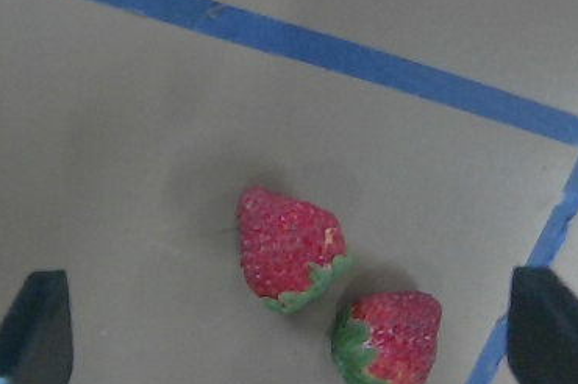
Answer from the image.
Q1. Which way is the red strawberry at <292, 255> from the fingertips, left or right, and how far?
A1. Right: 4 mm

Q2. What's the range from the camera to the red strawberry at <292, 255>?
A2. 202 mm

